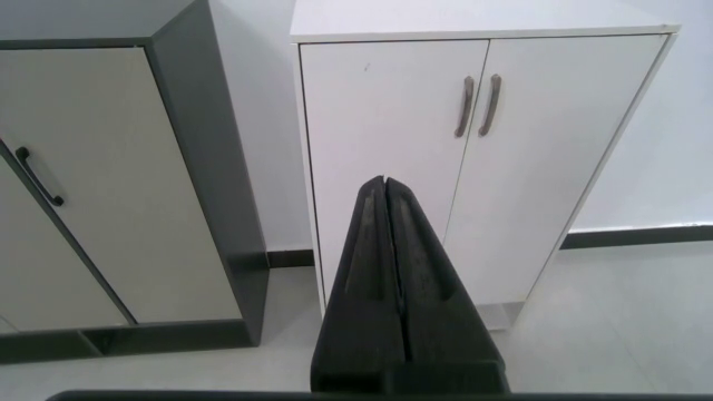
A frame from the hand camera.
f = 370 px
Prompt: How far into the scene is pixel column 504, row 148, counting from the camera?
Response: I'd say 56.5 cm.

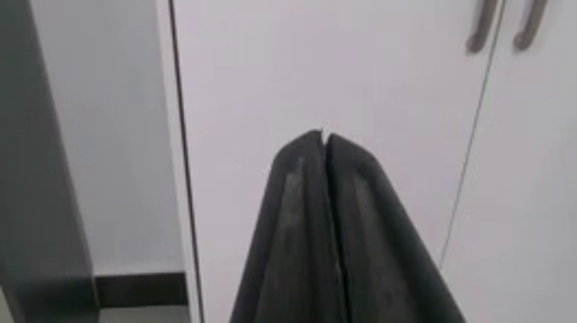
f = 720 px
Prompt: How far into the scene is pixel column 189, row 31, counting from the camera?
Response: I'd say 51.2 cm.

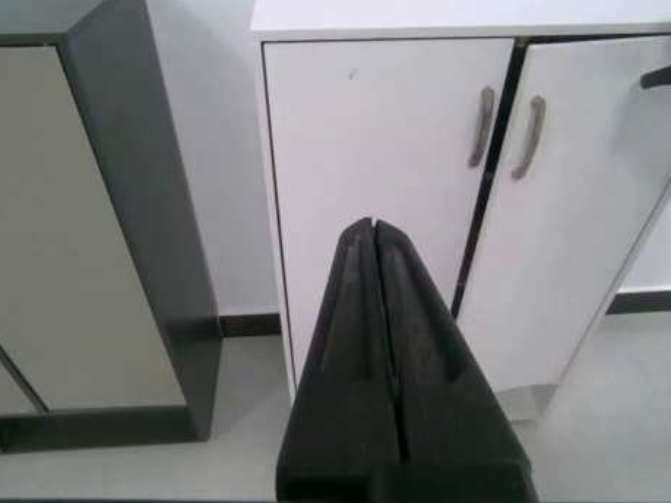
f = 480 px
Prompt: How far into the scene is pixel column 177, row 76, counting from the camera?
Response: I'd say 71.1 cm.

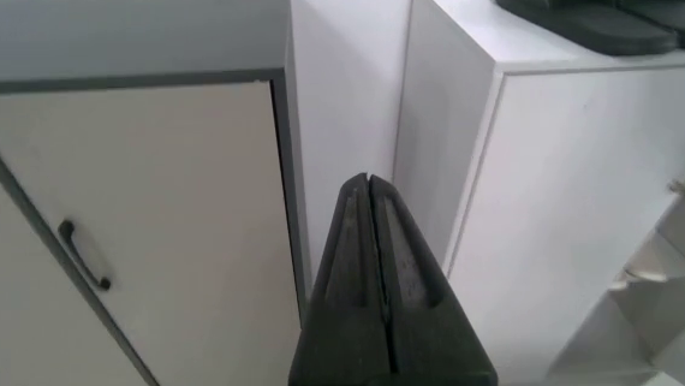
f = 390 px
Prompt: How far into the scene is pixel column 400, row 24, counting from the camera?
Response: I'd say 53.5 cm.

